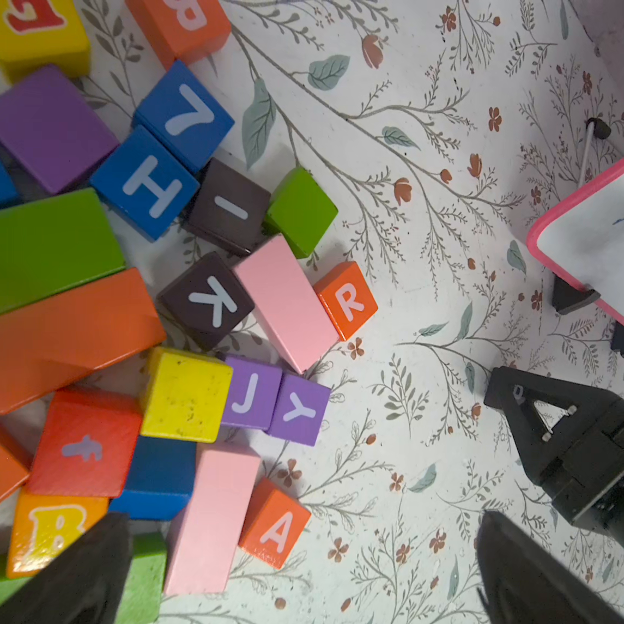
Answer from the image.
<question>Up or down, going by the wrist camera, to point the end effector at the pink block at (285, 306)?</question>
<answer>up</answer>
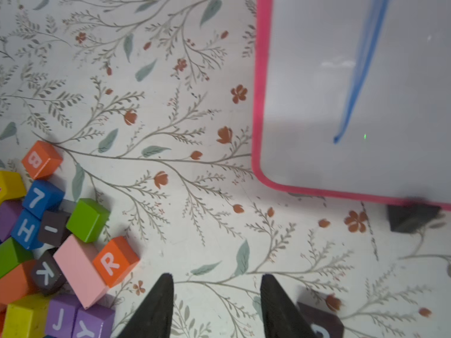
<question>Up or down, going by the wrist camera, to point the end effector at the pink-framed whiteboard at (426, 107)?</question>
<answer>up</answer>
